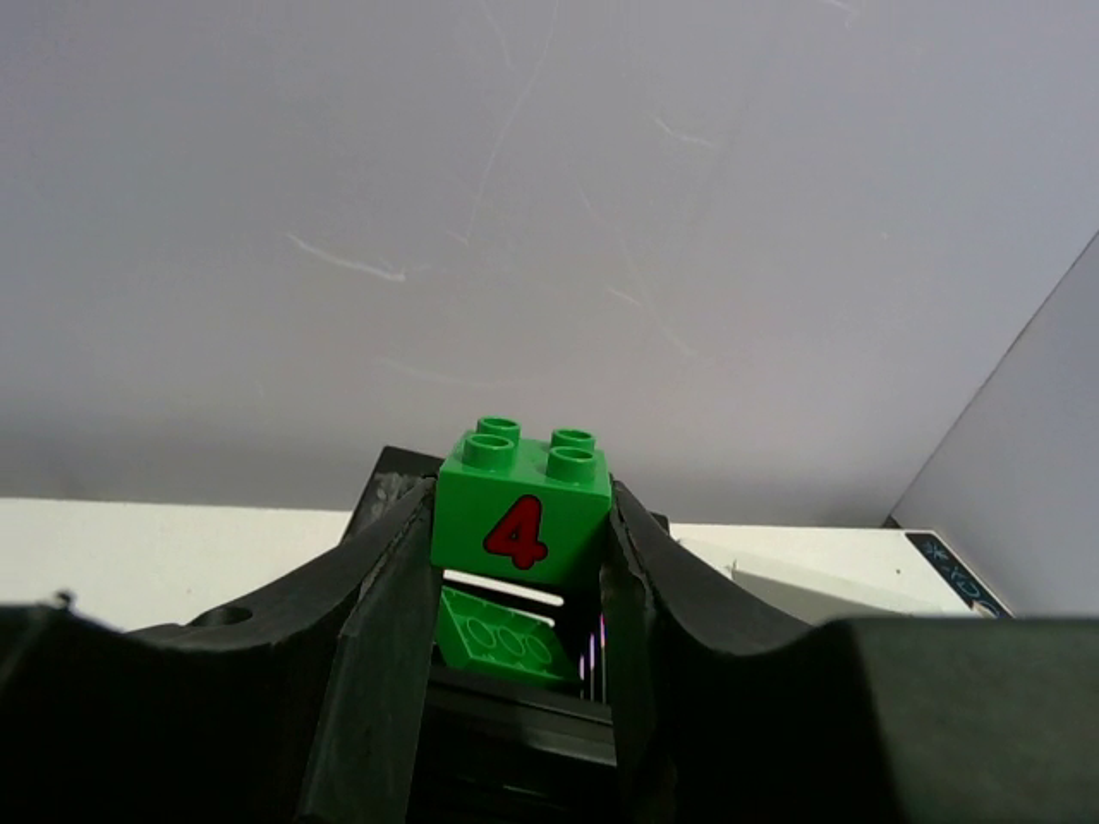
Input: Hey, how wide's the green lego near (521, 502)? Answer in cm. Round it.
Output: ~3 centimetres
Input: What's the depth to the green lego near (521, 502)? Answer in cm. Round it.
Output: ~12 centimetres
